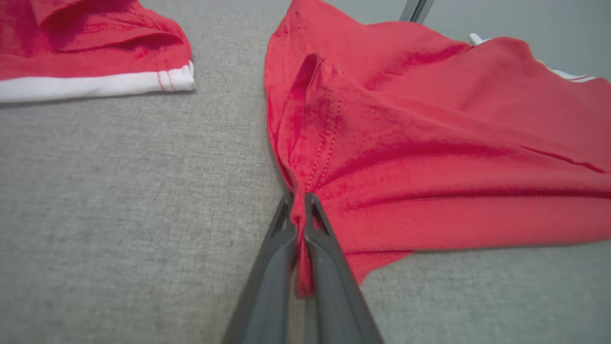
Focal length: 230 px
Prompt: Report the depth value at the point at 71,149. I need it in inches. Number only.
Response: 3.9

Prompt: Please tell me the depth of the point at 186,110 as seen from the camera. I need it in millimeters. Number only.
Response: 121

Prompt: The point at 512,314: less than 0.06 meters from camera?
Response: No

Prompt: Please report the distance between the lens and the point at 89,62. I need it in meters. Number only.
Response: 0.123

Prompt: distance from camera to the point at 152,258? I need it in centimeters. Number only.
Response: 8.2

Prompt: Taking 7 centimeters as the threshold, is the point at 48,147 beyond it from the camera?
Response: Yes

